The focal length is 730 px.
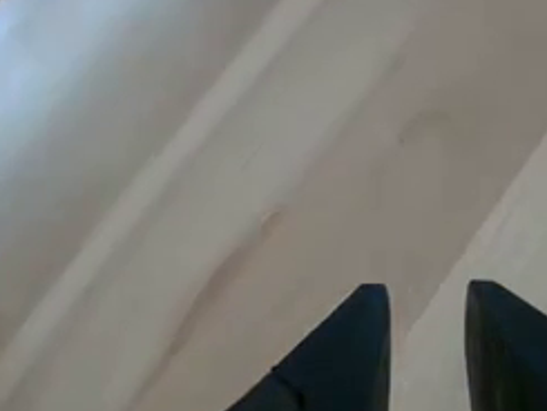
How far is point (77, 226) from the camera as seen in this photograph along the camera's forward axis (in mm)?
216

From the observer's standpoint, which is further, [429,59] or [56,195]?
[56,195]

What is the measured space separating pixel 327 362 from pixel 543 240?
9.6 cm

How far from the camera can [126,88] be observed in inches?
9.10

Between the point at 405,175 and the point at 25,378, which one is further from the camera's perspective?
the point at 25,378

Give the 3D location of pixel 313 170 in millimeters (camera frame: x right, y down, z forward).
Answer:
(11, -9, 189)

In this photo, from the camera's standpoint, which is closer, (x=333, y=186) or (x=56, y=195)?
(x=333, y=186)

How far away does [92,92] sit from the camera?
0.237 meters

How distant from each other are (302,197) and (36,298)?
8.2cm

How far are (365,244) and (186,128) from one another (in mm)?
69

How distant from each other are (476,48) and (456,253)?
0.057m

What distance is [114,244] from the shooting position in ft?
0.679

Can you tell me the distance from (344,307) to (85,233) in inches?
5.26

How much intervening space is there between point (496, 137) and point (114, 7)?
14.3 cm

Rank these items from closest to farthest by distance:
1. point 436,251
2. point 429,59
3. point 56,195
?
point 436,251, point 429,59, point 56,195

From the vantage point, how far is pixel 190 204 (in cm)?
20.2

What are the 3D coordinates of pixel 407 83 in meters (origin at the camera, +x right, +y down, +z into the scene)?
(0.036, -0.032, 0.188)

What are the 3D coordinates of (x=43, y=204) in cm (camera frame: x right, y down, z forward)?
(-6.9, 0.0, 22.6)

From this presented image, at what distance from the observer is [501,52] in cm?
18.0

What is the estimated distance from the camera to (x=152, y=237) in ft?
0.664

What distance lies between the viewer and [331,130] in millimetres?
192

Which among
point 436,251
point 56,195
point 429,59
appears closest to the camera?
point 436,251

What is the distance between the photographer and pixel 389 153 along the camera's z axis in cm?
18.2
